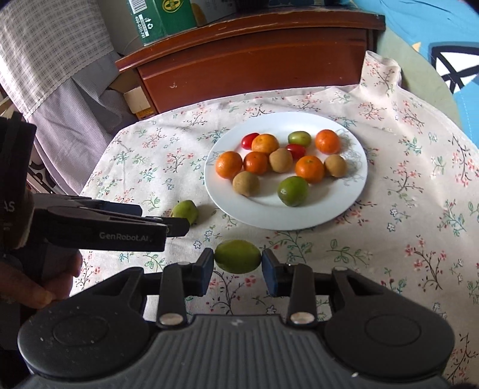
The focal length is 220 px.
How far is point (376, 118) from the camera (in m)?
0.293
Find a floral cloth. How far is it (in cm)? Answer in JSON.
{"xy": [408, 232], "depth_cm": 17.4}
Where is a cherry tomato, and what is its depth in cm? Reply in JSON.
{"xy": [247, 141], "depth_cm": 29.0}
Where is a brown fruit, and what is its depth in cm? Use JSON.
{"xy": [280, 158], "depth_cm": 25.1}
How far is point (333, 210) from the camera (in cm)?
20.8
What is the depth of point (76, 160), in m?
0.555
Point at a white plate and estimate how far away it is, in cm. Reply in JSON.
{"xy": [330, 197], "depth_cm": 22.1}
